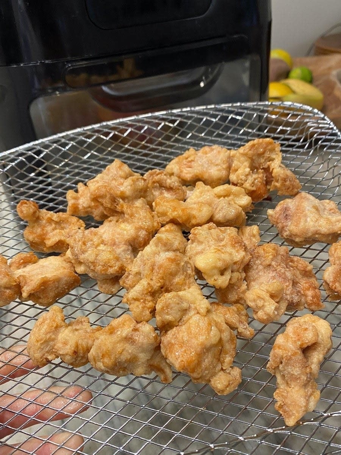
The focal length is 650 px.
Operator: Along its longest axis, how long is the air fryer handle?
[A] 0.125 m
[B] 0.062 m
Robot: [A]
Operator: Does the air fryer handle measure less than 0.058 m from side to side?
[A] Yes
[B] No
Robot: [A]
